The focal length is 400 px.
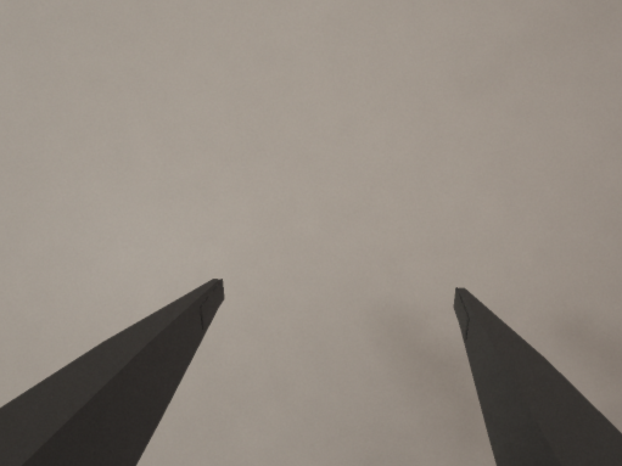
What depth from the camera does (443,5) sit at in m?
0.228

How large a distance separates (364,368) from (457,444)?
0.056 m

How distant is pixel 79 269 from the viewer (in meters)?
0.254

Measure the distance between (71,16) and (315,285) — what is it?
0.823 feet

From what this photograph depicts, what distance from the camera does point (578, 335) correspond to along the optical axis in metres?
0.182

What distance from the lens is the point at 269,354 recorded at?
0.219 metres

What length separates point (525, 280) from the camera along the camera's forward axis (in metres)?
0.192

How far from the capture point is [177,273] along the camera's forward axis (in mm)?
239

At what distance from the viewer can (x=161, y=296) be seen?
23.9cm

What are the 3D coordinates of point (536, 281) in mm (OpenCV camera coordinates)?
(115, 25, 191)

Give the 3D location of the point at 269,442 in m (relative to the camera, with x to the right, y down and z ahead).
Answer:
(-0.019, 0.105, 0.211)

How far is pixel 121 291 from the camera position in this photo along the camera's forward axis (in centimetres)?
24.6

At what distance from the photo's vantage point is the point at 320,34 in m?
0.244

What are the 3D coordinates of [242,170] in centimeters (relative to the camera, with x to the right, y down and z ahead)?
(-3.8, -3.7, 24.1)
